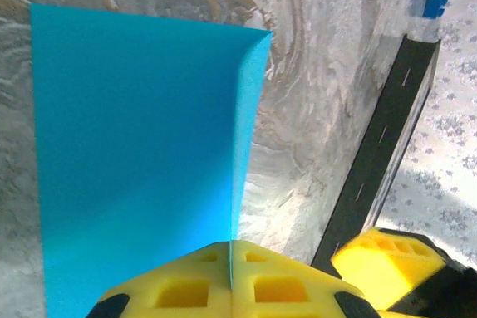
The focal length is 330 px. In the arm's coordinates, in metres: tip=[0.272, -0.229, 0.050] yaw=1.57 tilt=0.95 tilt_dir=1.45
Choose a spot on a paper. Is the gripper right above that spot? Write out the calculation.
Paper: pixel (145, 100)
Going straight down, the gripper lands at: (146, 209)
Error right in the image ~ 0.007 m
Error up in the image ~ 0.037 m
Image right, in the arm's axes = (cos(yaw), sin(yaw)) = (cos(1.57), sin(1.57)) = (0.001, 1.000)
Image up, in the arm's axes = (-sin(yaw), cos(yaw)) = (-1.000, 0.001)
Move = error right * image right + error up * image up = 0.007 * (0.001, 1.000) + 0.037 * (-1.000, 0.001) = (-0.037, 0.007) m
New position = tip + move = (0.272, -0.229) + (-0.037, 0.007) = (0.235, -0.222) m
Length of the move = sqrt((-0.037)**2 + 0.007**2) = 0.038 m
Lined up (within 0.02 m)? 0.038 >= 0.02, so no
